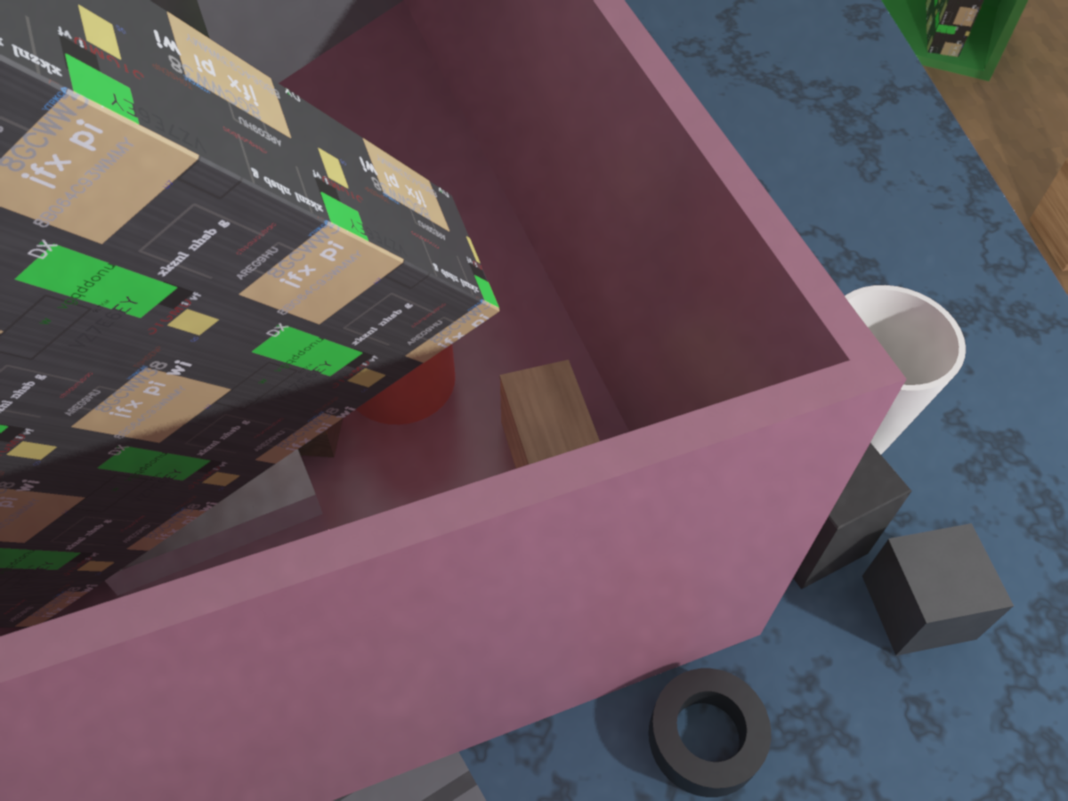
distance camera to the spot at (973,594): 17.5in
which farther the spot at (764,198) vs the spot at (616,20): The spot at (616,20)
camera-to-block at (935,589) distance: 17.6in
